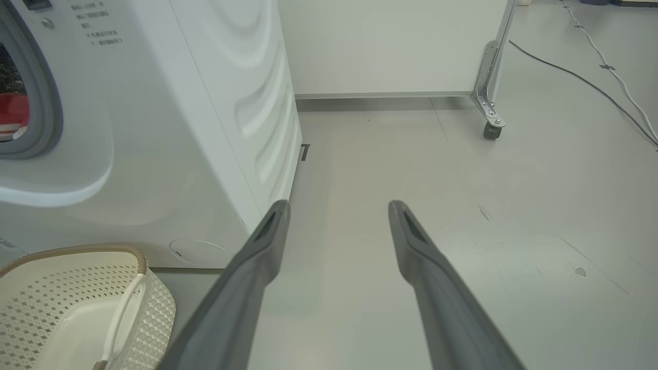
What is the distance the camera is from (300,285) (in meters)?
0.498

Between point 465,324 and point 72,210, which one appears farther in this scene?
point 72,210

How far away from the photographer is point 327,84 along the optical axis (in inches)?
33.19

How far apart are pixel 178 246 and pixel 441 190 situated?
0.595 m

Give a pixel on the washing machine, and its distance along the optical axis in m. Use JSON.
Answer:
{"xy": [205, 129], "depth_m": 0.287}

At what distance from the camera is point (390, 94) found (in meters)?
0.849

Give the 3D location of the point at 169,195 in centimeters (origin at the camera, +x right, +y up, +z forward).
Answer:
(-21.6, 1.2, 34.1)

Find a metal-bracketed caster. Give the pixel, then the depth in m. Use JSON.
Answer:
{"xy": [491, 130], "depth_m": 0.733}

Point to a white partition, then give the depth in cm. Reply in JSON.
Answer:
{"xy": [390, 47], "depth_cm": 74.5}

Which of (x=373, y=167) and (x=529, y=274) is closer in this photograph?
(x=529, y=274)

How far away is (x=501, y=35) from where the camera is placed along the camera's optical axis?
69.4 centimetres

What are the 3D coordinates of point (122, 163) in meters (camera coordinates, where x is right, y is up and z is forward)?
(-0.249, 0.049, 0.299)

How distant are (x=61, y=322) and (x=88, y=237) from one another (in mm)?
207

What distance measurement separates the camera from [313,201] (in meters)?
0.654

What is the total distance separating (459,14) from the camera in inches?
26.40

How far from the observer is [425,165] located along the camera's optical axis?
0.708 meters

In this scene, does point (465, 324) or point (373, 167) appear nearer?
point (465, 324)

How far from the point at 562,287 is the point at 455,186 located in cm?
30.0

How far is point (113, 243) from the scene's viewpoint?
0.441 metres

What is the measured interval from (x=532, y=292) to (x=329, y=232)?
40.4 cm
